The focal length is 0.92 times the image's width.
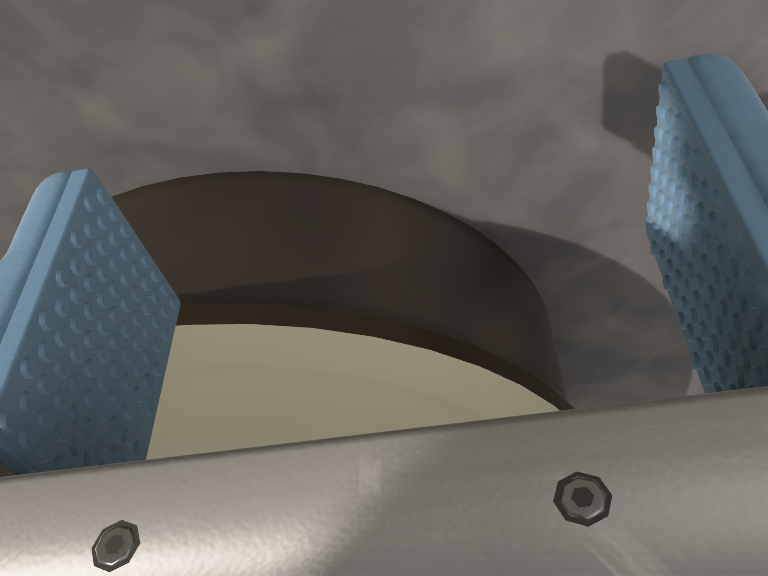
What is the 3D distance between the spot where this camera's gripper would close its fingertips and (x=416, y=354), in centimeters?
15.8

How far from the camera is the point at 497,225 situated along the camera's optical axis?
0.368 metres

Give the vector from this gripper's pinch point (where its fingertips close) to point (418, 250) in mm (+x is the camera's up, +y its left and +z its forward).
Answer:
(1, -16, 199)

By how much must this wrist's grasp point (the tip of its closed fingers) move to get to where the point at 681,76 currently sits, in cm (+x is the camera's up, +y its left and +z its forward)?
(1.5, -4.4, -2.4)

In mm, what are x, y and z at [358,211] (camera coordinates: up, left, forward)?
(36, 12, 331)

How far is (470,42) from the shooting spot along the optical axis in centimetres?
29.0

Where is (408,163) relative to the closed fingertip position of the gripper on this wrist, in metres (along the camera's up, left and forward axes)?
(0.043, -0.012, 0.206)

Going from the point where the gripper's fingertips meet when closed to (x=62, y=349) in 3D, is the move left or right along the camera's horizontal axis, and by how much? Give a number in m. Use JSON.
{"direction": "left", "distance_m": 0.048}

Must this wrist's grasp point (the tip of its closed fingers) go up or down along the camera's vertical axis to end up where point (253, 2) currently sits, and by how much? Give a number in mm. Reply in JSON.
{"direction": "up", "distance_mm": 94}

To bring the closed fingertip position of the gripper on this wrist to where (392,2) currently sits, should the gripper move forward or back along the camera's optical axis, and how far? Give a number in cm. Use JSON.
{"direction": "forward", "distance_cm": 14.6}

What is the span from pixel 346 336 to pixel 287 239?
0.201ft

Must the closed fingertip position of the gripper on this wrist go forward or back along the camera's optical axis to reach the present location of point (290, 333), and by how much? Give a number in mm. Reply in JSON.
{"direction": "forward", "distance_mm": 140}

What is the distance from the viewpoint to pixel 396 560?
0.200 ft

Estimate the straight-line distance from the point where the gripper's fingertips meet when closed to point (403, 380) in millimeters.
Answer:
174

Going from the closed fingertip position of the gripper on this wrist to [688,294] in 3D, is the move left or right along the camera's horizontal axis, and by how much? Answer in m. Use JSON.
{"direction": "right", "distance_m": 0.048}

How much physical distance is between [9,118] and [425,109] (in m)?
0.183

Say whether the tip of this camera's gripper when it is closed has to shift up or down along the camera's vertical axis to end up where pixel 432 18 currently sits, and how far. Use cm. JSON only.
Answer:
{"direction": "up", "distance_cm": 9.0}

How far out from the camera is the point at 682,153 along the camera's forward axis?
0.104 metres

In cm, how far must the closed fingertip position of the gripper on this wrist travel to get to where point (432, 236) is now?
21.3

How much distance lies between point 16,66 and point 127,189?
0.238ft
